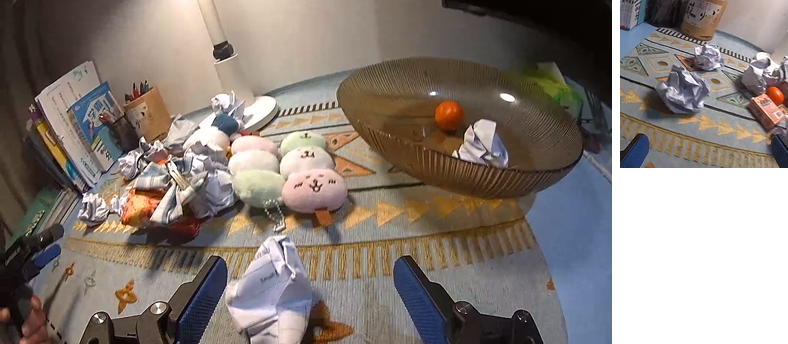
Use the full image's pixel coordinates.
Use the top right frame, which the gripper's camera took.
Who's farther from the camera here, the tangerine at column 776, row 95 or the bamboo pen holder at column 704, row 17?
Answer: the bamboo pen holder
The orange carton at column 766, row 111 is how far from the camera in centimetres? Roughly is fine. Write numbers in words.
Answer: twenty-three centimetres
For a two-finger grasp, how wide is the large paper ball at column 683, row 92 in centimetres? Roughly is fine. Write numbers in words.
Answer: six centimetres
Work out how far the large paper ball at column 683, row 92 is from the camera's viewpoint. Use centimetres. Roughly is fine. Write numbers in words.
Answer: eighteen centimetres
